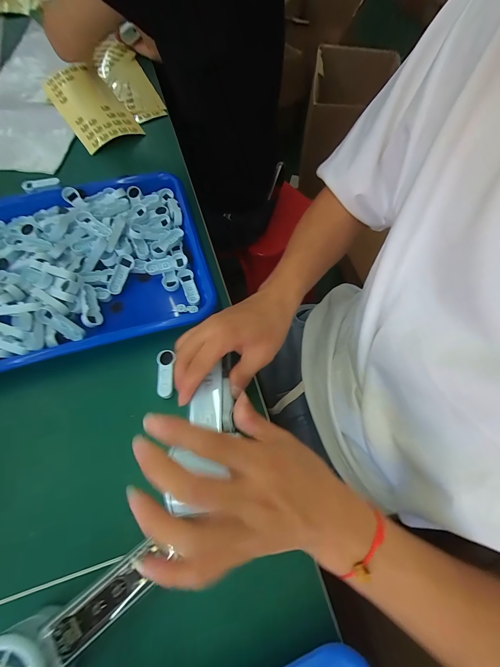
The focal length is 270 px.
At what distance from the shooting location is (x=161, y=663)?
0.699 ft

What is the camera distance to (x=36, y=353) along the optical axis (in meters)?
0.270

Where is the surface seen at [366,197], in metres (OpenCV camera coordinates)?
(0.121, -0.140, 0.281)

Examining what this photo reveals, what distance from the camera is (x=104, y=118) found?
1.417ft

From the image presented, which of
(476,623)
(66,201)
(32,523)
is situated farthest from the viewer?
(66,201)

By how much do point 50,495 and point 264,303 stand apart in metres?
0.262

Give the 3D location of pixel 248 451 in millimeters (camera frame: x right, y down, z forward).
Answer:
(-1, 71, 163)

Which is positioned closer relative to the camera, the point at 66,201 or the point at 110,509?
the point at 110,509

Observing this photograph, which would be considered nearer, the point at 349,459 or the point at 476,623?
the point at 476,623

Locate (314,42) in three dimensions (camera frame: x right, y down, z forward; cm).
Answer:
(30.8, -139.0, 130.2)

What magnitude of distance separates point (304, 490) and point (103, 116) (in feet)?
1.895

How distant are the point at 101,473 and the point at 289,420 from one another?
0.220 meters

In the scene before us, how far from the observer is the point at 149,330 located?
0.952 ft

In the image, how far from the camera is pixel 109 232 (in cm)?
32.5

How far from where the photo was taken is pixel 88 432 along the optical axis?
10.70 inches

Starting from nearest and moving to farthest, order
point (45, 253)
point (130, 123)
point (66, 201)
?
point (45, 253), point (66, 201), point (130, 123)

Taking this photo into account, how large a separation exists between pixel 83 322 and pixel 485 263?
14.19 inches

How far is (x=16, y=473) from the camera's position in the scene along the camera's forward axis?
0.242m

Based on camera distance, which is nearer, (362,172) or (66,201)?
(362,172)

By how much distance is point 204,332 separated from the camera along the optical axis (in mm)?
246

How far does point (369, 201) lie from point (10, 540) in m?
0.447

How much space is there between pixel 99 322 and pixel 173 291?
0.091 meters

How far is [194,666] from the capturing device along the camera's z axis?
21.1 cm
